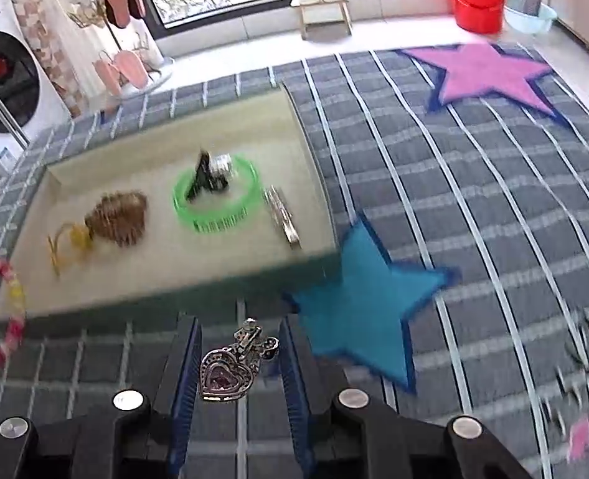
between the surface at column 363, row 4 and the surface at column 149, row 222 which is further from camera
surface at column 363, row 4
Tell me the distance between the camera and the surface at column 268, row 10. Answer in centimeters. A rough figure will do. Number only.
174
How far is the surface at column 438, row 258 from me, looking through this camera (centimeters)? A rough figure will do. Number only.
25
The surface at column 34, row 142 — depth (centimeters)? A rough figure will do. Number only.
49
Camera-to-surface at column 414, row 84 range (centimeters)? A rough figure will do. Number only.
38
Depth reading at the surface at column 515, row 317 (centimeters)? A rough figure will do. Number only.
21
